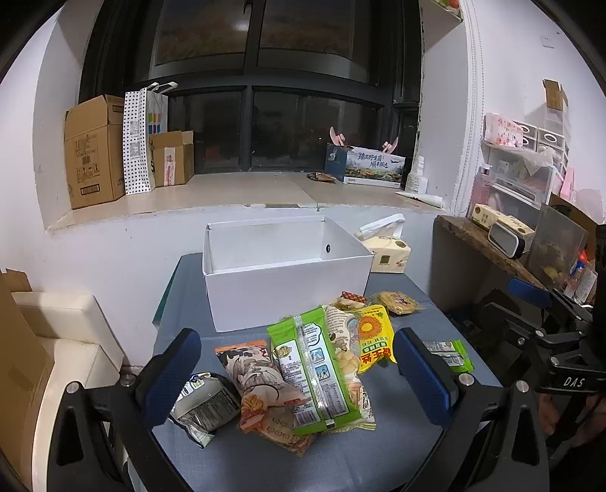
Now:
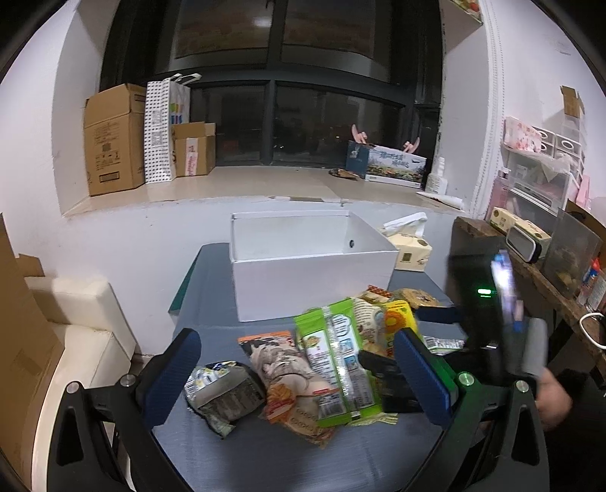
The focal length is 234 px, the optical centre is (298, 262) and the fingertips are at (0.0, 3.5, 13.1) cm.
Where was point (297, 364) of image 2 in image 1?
[268, 374]
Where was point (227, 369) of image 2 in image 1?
[202, 380]
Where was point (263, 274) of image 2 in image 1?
[237, 285]
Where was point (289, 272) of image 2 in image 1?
[260, 282]
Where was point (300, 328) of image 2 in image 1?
[273, 338]
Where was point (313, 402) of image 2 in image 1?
[287, 411]
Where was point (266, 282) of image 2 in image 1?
[238, 293]
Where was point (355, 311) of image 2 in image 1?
[327, 319]
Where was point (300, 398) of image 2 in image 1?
[272, 408]
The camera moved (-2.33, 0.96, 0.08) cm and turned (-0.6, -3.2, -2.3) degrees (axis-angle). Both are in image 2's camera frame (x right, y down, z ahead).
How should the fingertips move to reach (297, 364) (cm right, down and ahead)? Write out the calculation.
Same point in image 1: (268, 374)
Lens distortion: too large to triangulate
Depth by eye ≈ 24.3 cm
Right of the camera ≈ -0.1 cm
Down from the camera ≈ 11.4 cm
Offset = (right, down, depth) - fingertips = (-0.1, 11.4, 24.3) - (0.0, 3.5, 13.1) = (-0.1, 7.9, 11.2) cm
Between the fingers? no
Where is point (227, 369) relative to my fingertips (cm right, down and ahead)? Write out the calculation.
Same point in image 1: (202, 380)
Lens distortion: too large to triangulate
Depth by eye ≈ 24.0 cm
Right of the camera ≈ -8.2 cm
Down from the camera ≈ 12.3 cm
Offset = (right, down, depth) - fingertips = (-8.2, 12.3, 24.0) - (0.0, 3.5, 13.1) = (-8.2, 8.8, 10.9) cm
Between the fingers? no
